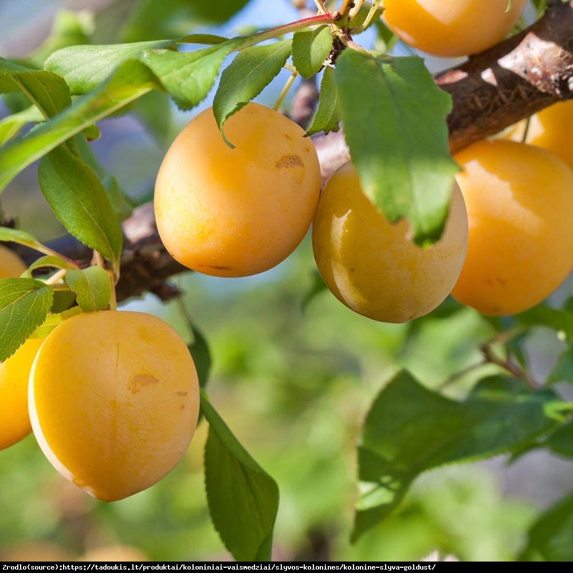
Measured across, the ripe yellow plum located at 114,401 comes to forty millimetres.
